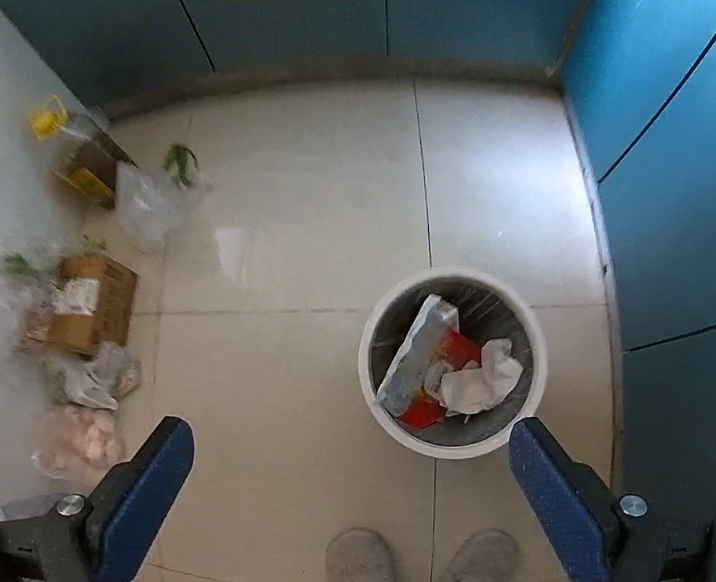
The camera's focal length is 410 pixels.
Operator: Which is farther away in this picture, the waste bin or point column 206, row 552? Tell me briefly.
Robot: The more distant is point column 206, row 552.
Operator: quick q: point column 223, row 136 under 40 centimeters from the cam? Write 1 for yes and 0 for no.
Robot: 0
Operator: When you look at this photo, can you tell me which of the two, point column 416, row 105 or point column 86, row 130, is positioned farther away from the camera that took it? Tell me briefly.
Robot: My answer is point column 416, row 105.
